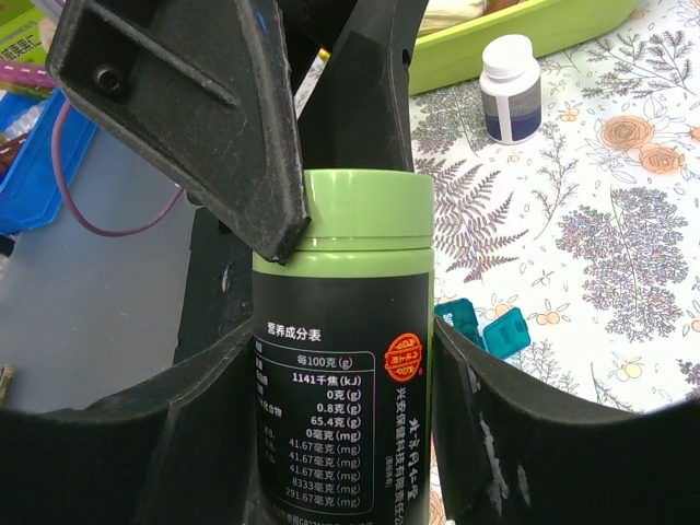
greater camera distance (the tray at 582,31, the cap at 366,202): the tray
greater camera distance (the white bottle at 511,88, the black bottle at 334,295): the white bottle
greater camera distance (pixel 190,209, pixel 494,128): pixel 190,209
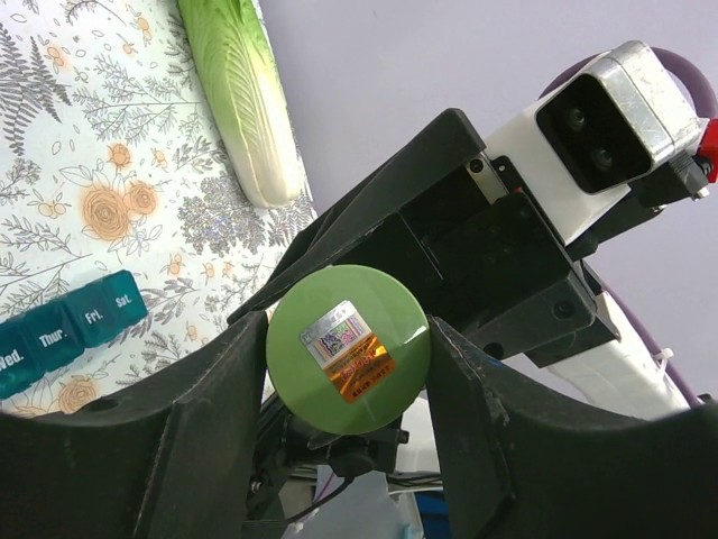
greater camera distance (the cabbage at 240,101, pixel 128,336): the cabbage at 240,101
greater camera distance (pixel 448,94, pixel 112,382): pixel 448,94
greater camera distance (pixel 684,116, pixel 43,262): pixel 43,262
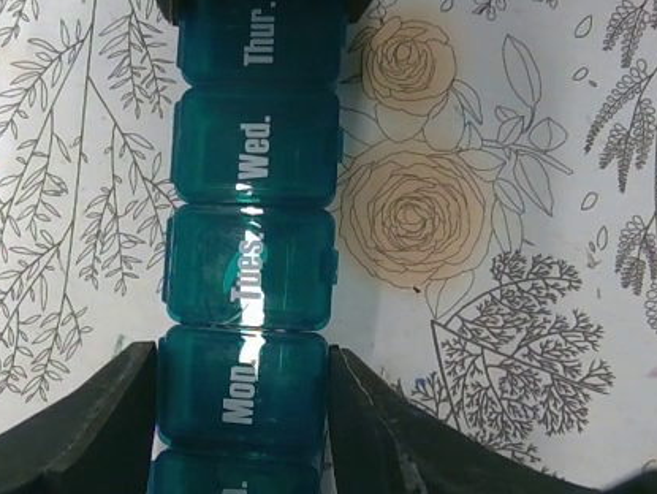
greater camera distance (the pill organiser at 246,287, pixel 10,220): pixel 10,220
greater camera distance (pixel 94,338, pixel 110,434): pixel 94,338
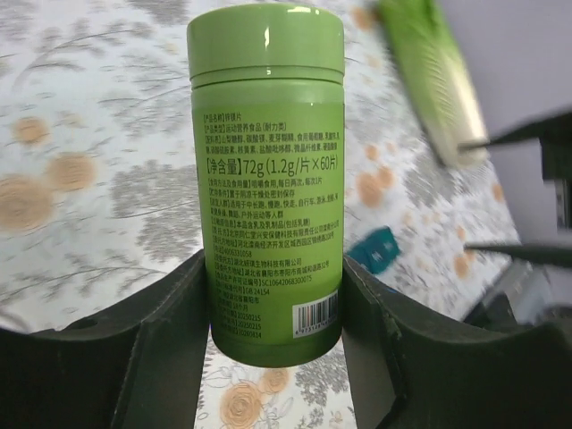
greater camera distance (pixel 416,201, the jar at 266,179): pixel 416,201
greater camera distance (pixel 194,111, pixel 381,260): pixel 381,260
